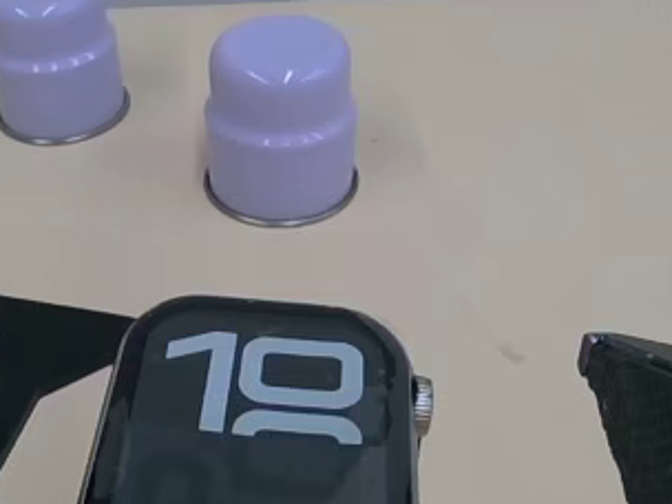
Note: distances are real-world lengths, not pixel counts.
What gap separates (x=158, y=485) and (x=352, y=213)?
0.325 metres

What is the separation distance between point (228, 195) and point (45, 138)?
11.9cm

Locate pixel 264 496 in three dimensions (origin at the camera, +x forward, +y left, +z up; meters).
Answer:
(0.096, 0.008, -0.027)

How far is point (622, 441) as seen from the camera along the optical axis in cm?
10.2

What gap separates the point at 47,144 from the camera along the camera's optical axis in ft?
1.486

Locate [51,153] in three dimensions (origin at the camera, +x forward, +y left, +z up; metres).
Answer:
(0.447, 0.150, 0.052)

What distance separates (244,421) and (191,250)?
0.295 metres

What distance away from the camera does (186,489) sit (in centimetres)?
9.6

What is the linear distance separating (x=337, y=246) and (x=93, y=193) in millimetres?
125

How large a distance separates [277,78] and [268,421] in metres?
0.282

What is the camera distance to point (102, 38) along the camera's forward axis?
444 mm

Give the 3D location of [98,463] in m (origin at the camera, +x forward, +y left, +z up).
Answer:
(0.099, 0.028, -0.025)

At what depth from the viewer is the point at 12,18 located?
42.0 centimetres

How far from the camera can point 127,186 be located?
0.426 meters

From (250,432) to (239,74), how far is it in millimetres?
291

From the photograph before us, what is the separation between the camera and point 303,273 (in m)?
0.385

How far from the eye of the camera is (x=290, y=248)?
15.61 inches

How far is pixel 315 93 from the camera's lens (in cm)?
37.1
